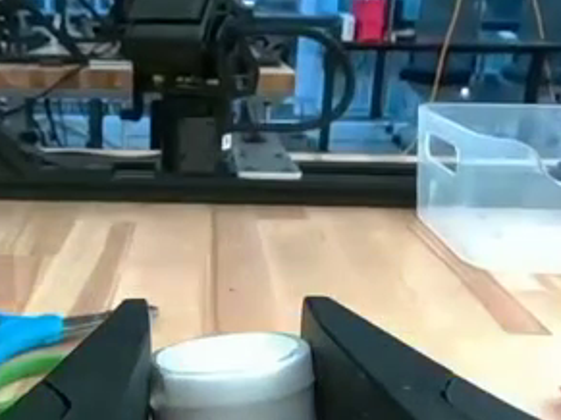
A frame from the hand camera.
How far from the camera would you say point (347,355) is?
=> 8.4 cm
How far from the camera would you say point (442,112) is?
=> 49.4 cm
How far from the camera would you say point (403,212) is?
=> 50.0 cm
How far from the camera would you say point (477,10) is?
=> 414.4 cm
